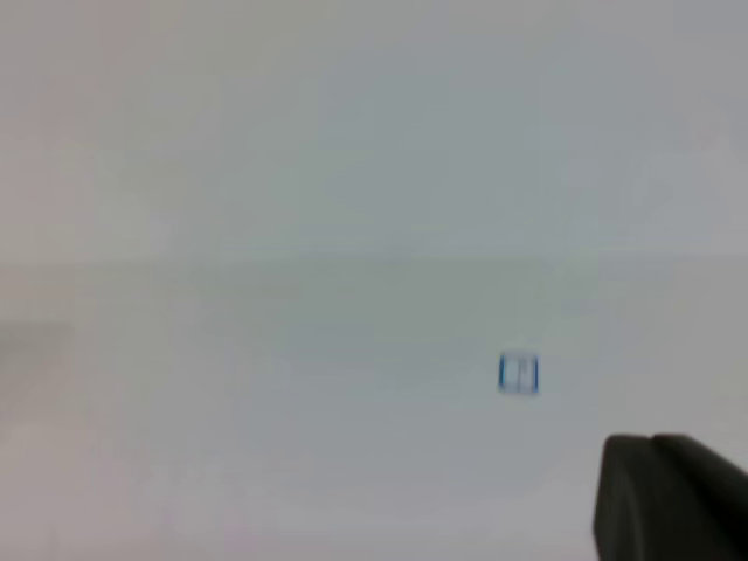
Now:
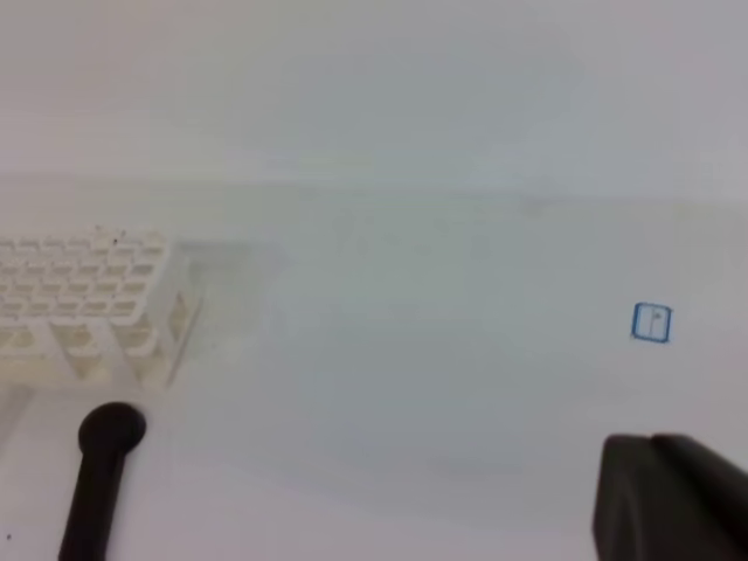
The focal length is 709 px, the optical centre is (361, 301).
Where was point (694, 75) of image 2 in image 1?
[522, 193]
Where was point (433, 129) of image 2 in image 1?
[274, 255]
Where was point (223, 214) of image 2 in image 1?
[33, 352]
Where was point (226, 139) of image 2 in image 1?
[44, 274]
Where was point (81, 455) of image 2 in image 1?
out of view
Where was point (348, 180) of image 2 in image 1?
[185, 315]
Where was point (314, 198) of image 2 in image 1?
[145, 332]
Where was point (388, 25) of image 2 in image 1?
[221, 146]
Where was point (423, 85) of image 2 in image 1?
[261, 209]
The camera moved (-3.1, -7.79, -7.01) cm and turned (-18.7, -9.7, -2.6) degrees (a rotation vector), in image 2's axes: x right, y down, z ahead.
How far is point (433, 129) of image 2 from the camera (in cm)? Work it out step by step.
Match in image 1: (274, 255)
Lens distortion: small
Without the rotation = (274, 255) rotated by (18.7, 9.7, 2.6) degrees = (401, 8)
Disparity in y = 8 - 129 = -121 px
Pixels from centre = 8 - 301 = -293 px
Depth = (focal length · move down - pixels from centre · move ahead) / disparity = (709 · (-7.79) - (-293) · (-7.01)) / (-121) = (-5523.11 - 2053.93) / (-121) = -7577.04 / (-121) = 62.6 cm
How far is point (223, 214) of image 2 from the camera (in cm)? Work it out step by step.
Match in image 1: (33, 352)
Lens distortion: small
Without the rotation = (33, 352) rotated by (18.7, 9.7, 2.6) degrees = (165, 108)
Disparity in y = 108 - 214 = -106 px
Pixels from centre = 108 - 301 = -193 px
Depth = (focal length · move down - pixels from centre · move ahead) / disparity = (709 · (-7.79) - (-193) · (-7.01)) / (-106) = (-5523.11 - 1352.93) / (-106) = -6876.04 / (-106) = 64.9 cm
